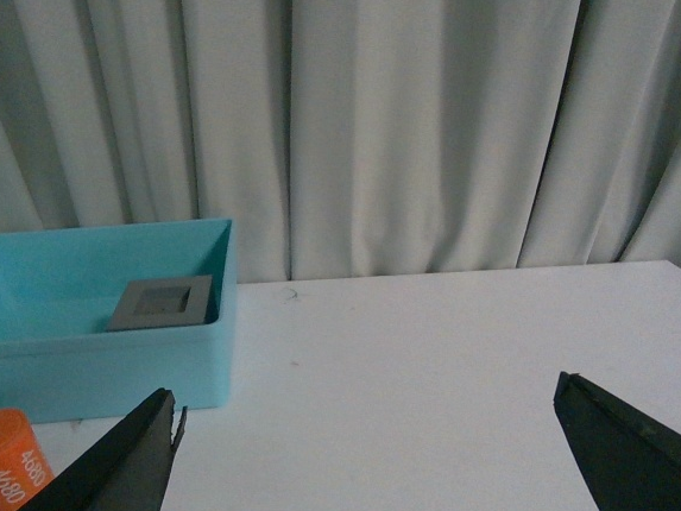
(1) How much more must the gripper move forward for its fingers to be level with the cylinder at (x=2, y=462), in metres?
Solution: 0.14 m
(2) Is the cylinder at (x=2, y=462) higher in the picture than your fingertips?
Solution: no
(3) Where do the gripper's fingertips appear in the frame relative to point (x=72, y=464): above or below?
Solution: above
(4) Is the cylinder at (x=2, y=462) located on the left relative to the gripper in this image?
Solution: yes
